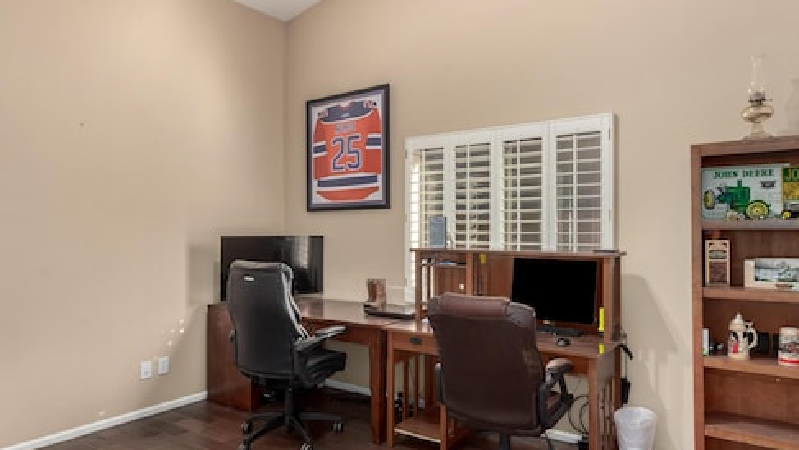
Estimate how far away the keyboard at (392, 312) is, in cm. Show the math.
Edge pixels: (363, 309), (415, 313)
Physical span ≈ 36.1 cm
Span in pixels = √((415 - 363)² + (313 - 309)²) = 52 px
Focal length ≈ 510 px
Distance = focal length × physical span / span in pixels = 510 × 36.1 / 52 = 354.1 cm
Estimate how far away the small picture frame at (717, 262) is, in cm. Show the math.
Edge pixels: (717, 238), (717, 287)
Physical span ≈ 25.3 cm
Span in pixels = 287 - 238 = 49 px
Distance = focal length × physical span / span in pixels = 510 × 25.3 / 49 = 263.3 cm
